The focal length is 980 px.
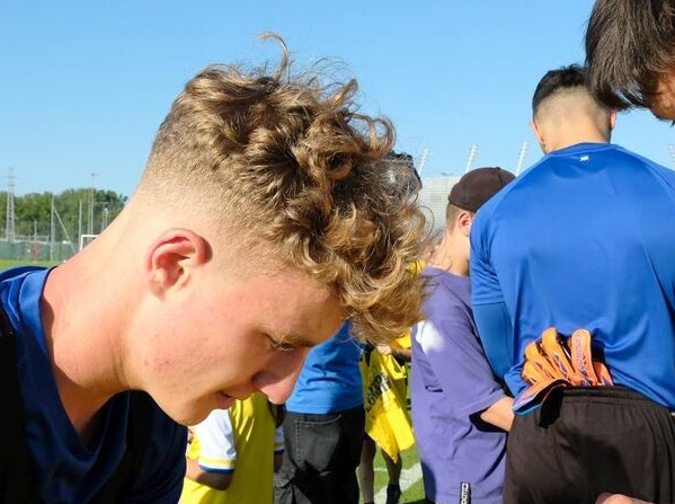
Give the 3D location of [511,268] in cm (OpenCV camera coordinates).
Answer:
(72, 7, 406)

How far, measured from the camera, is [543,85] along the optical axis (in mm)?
4569

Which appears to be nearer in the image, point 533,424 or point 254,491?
point 533,424

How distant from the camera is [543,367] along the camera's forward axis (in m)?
3.91

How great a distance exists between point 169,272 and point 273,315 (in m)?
0.19

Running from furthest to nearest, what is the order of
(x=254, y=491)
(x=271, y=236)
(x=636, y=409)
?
(x=254, y=491) → (x=636, y=409) → (x=271, y=236)

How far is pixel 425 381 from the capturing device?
503 cm

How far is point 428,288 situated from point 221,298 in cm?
57

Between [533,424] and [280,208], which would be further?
[533,424]

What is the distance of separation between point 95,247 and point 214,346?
12.5 inches

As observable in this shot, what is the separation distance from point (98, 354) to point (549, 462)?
8.20 ft

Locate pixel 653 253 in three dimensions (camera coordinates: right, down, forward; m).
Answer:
(1.23, 0.01, 3.82)

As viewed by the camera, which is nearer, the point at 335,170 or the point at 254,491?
the point at 335,170

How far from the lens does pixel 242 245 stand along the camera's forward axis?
1710mm

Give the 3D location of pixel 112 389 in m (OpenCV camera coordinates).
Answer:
(-0.42, 0.26, 1.83)

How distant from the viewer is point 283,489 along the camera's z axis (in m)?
5.42

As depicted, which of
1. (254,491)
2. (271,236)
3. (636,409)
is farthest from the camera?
(254,491)

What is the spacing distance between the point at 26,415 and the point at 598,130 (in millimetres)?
3272

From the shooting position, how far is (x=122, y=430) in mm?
1915

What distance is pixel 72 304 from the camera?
1787 mm

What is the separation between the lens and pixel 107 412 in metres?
1.91

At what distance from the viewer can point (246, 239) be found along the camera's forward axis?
1708 millimetres

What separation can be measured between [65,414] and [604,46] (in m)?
1.14
